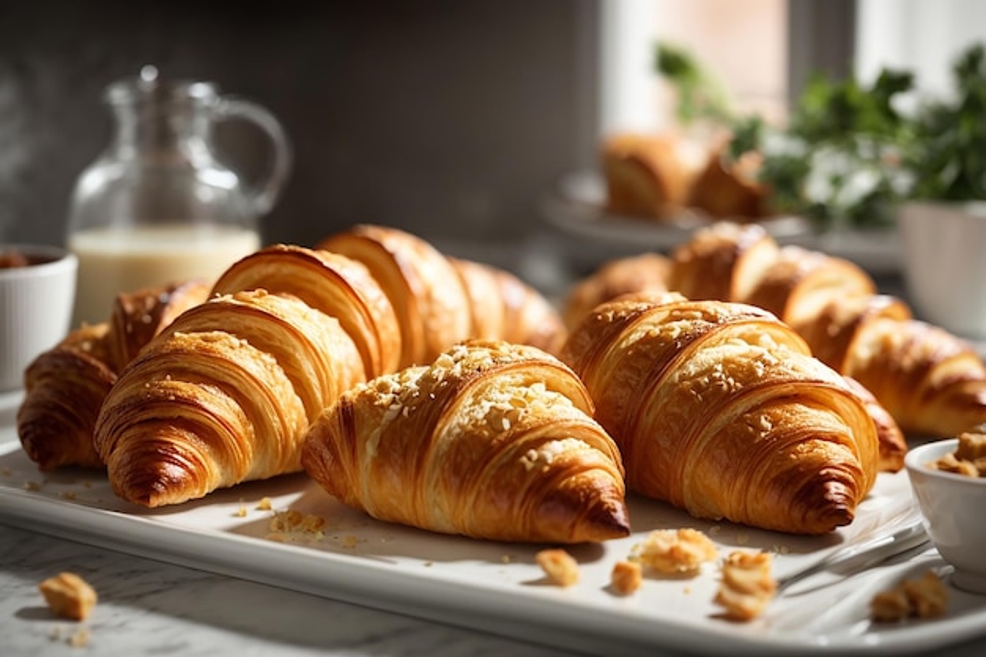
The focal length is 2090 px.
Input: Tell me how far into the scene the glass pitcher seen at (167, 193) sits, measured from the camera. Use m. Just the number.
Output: 1.133
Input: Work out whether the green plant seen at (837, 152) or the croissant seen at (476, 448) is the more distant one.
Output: green plant
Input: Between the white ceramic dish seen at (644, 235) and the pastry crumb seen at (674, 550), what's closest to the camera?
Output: pastry crumb
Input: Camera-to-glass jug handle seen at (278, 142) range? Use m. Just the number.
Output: 1.208
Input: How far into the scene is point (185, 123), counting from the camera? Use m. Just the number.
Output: 1.136
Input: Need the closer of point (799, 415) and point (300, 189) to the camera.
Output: point (799, 415)
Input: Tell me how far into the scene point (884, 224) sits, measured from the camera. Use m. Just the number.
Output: 1.259
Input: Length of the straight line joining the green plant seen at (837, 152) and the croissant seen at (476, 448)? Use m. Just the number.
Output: 0.460
